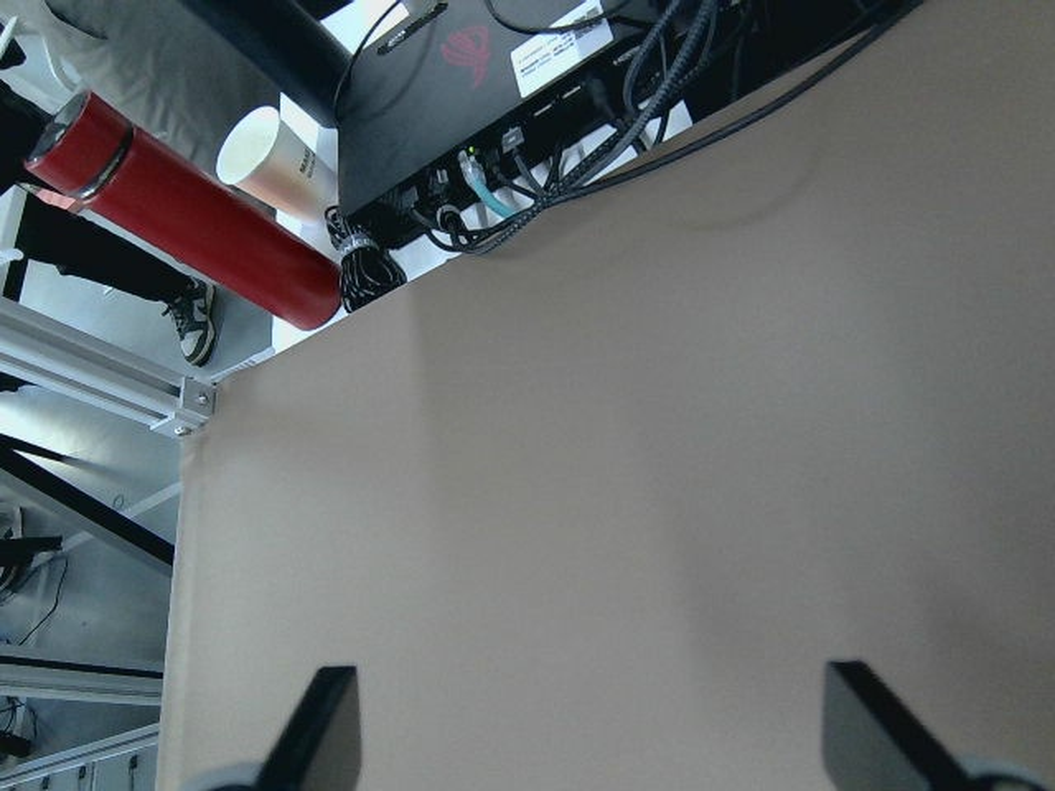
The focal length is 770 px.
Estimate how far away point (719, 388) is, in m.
0.335
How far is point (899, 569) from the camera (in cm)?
27.1
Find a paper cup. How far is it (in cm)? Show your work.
Position in the image: (266, 160)
Edges: (266, 201), (298, 138)
Span in pixels = sqrt((298 - 266)^2 + (201 - 138)^2) = 71 px
Actual span ≈ 5.6 cm
Distance = focal length * actual span / span in pixels = 770 * 5.6 / 71 = 60.7 cm
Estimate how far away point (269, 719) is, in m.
0.406
